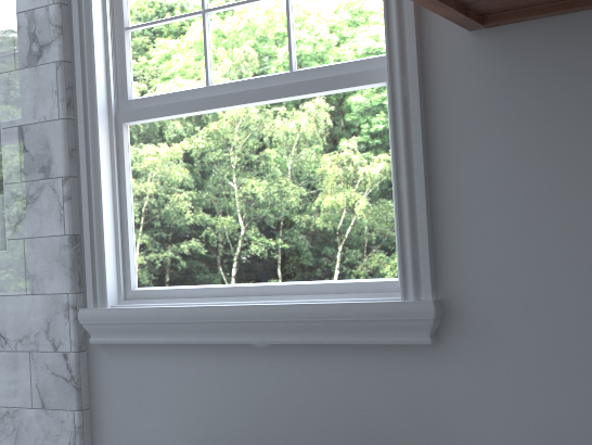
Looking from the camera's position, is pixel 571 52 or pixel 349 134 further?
pixel 349 134

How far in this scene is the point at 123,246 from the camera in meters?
2.63

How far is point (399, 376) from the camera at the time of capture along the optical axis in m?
2.21

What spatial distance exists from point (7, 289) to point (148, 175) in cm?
995

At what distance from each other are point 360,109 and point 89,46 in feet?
41.0

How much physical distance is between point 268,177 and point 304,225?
94cm

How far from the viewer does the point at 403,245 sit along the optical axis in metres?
2.18

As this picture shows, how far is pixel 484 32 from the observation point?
83.4 inches

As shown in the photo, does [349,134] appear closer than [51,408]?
No

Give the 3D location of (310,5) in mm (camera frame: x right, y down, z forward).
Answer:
(224, -3455, 15485)

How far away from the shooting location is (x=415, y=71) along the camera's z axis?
2164 mm

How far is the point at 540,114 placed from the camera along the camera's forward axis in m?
2.06

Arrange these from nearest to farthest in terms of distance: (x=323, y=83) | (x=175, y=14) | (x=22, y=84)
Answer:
(x=323, y=83), (x=22, y=84), (x=175, y=14)

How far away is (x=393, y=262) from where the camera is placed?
1442 cm

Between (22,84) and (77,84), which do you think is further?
(22,84)

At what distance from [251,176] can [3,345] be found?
32.9ft

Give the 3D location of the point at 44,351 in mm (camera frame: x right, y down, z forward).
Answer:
(-1386, 711, 5213)

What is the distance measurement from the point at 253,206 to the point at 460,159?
41.9 ft

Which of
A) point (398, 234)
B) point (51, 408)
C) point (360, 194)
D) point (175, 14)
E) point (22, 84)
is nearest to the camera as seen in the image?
point (398, 234)

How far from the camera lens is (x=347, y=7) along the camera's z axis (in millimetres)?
15366

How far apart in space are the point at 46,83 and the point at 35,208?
3.09 ft

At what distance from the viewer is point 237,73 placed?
15397 mm

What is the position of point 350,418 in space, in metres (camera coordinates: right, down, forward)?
(0.13, 0.46, 2.26)
